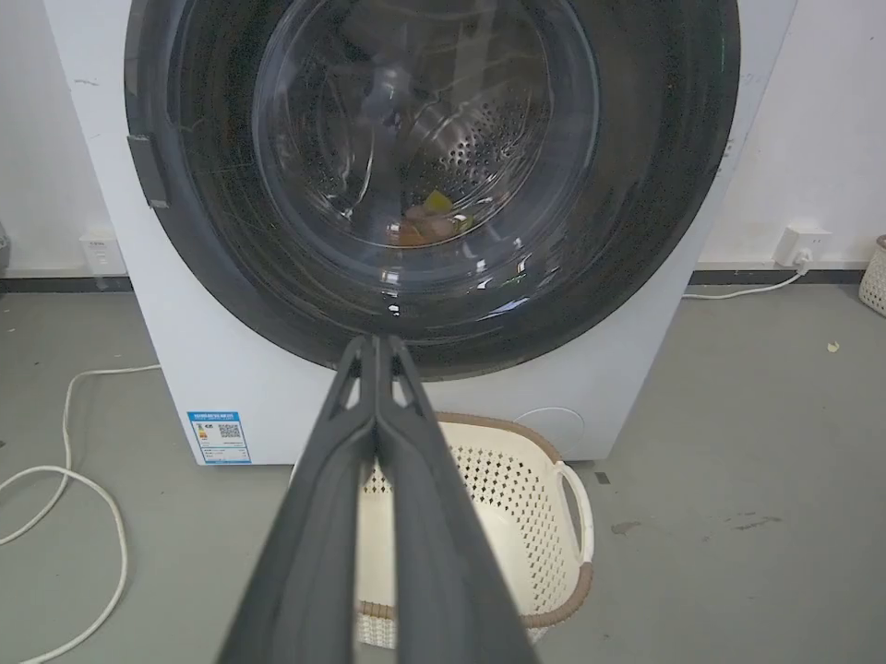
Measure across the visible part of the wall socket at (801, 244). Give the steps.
Actual size ~ 11.4 cm
Edges: (792, 266), (811, 222)
Apparent size = sqrt((811 - 792)**2 + (266 - 222)**2) = 48 px
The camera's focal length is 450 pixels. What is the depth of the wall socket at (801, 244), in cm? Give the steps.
Distance = focal length * actual size / apparent size = 450 * 11.4 / 48 = 106.9 cm
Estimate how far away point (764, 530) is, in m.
0.610
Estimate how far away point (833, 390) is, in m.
0.826
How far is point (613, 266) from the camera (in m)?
0.432
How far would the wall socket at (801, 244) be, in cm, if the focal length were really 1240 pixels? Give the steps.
Distance = focal length * actual size / apparent size = 1240 * 11.4 / 48 = 294.5 cm
